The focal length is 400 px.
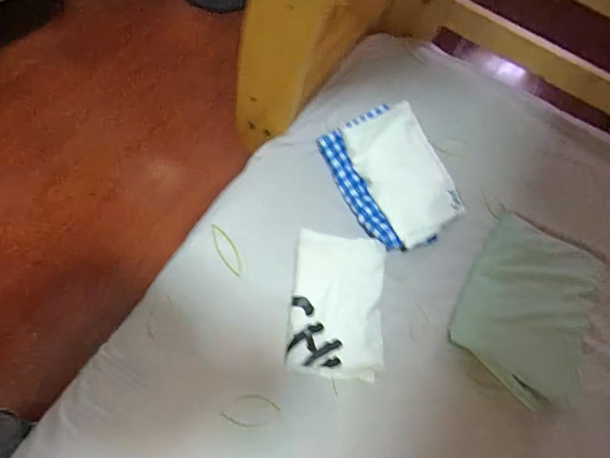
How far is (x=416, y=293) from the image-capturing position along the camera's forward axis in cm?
60.7

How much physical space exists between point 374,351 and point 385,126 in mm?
356

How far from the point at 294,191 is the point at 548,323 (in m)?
0.428

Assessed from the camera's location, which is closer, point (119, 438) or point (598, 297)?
point (119, 438)

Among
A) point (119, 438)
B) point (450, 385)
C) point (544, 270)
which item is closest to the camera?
point (119, 438)

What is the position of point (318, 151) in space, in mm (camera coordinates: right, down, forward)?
(23, -129, 670)

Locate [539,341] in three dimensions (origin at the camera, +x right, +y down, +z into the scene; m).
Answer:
(0.346, 0.166, 0.589)

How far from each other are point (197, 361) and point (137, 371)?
0.245ft

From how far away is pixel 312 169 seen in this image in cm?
66.2

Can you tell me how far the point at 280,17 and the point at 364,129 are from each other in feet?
0.747

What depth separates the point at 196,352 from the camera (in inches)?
21.12

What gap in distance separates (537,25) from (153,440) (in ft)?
3.299

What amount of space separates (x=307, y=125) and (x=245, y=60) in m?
0.156

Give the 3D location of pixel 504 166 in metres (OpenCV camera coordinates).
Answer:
(0.385, -0.120, 0.771)

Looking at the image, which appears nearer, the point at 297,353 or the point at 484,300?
the point at 297,353

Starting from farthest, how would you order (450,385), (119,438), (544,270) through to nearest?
(544,270), (450,385), (119,438)

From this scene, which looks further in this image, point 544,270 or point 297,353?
point 544,270

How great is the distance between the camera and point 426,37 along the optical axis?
2.839ft

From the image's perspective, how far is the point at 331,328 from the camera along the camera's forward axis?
563mm

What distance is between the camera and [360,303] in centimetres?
58.3

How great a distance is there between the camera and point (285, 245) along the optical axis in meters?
0.605

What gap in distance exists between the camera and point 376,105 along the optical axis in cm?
71.6

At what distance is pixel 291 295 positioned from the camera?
0.575 metres
